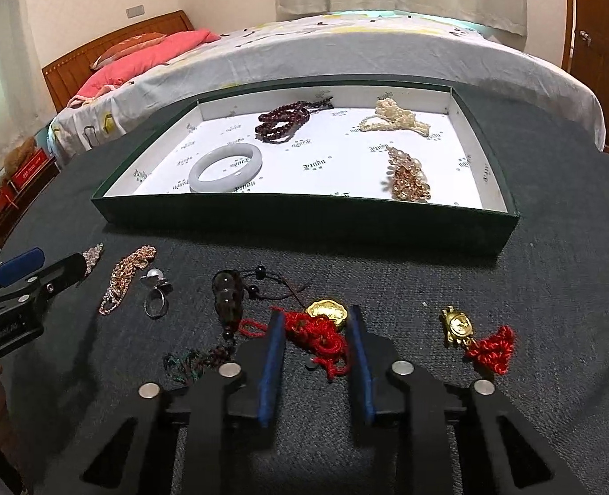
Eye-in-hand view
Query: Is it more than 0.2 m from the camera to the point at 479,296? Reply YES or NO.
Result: NO.
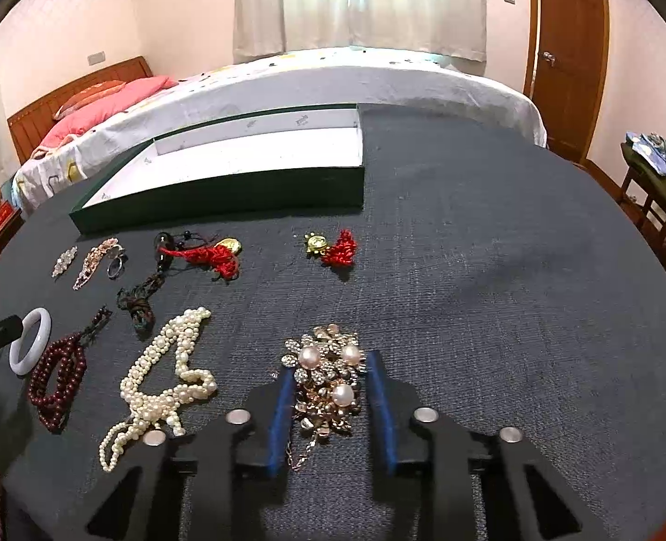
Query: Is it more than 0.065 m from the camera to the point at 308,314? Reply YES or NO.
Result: YES.
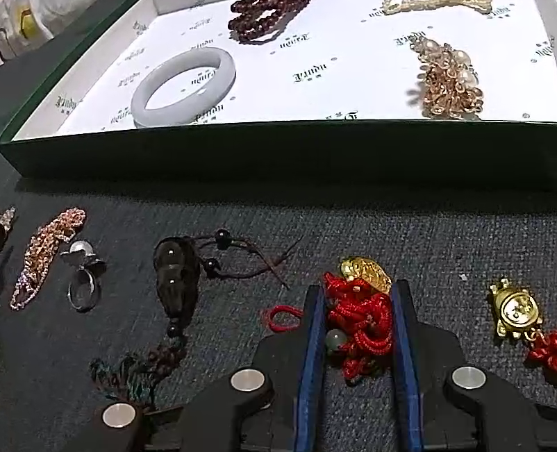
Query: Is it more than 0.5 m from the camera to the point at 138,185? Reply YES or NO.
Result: NO.
